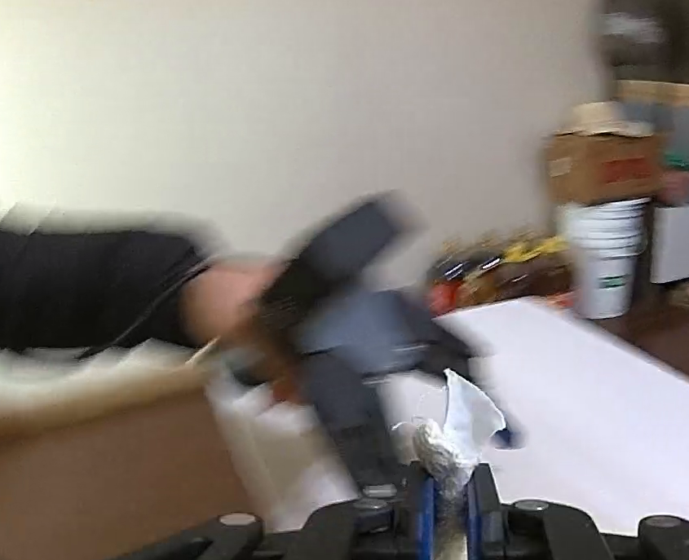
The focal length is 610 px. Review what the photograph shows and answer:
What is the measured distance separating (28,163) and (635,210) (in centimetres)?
215.2

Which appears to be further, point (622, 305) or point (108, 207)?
point (622, 305)

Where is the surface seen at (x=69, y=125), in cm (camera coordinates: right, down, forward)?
(-86.2, -48.6, 170.6)

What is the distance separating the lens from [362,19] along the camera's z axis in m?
1.91

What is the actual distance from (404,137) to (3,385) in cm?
164.1

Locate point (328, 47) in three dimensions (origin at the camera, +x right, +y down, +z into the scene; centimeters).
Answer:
(-7.3, -76.4, 190.2)

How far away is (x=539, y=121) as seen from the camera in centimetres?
224.8

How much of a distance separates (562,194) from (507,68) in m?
0.53

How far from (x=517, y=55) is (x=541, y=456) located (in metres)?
2.05

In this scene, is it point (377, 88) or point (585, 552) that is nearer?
point (585, 552)

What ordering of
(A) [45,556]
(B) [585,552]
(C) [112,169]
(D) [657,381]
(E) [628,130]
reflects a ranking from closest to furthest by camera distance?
(B) [585,552]
(D) [657,381]
(A) [45,556]
(C) [112,169]
(E) [628,130]

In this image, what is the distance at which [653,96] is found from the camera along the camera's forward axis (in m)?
2.38

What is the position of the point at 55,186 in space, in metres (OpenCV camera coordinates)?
(-0.917, -0.306, 1.742)

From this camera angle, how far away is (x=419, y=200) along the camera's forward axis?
2157 millimetres

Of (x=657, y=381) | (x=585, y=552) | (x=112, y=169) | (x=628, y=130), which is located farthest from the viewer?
(x=628, y=130)

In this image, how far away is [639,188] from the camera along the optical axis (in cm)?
212.5

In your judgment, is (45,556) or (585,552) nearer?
(585,552)

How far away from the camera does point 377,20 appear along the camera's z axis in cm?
192.9

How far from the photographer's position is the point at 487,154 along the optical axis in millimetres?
2204

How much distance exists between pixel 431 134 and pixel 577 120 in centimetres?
58.3

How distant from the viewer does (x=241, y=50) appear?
1.82 m

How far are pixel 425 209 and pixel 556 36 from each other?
89.4cm

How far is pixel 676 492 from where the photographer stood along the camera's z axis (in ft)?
1.17
